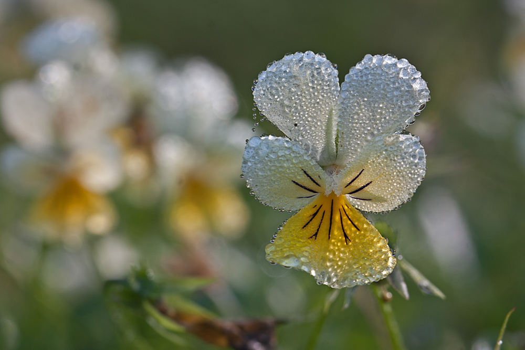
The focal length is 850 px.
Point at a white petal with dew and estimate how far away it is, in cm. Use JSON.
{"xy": [302, 101], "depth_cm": 7.1}
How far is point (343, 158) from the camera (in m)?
0.07
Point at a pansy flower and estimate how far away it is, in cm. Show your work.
Position in the image: (336, 160)
Edge pixels: (328, 284), (366, 55)
Size in the image = sqrt((366 - 328)**2 + (284 - 55)**2) = 232 px
Actual size ~ 1.9 cm
Distance from the camera = focal length * actual size / size in the image = 850 * 1.9 / 232 = 7.0 cm
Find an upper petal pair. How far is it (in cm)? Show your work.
Position in the image: (345, 111)
Edge pixels: (256, 103), (428, 98)
Size in the image = sqrt((428 - 256)**2 + (103 - 98)**2) = 172 px
Actual size ~ 1.4 cm
Distance from the camera = focal length * actual size / size in the image = 850 * 1.4 / 172 = 6.9 cm
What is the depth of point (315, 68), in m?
0.07
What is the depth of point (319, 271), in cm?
6.8
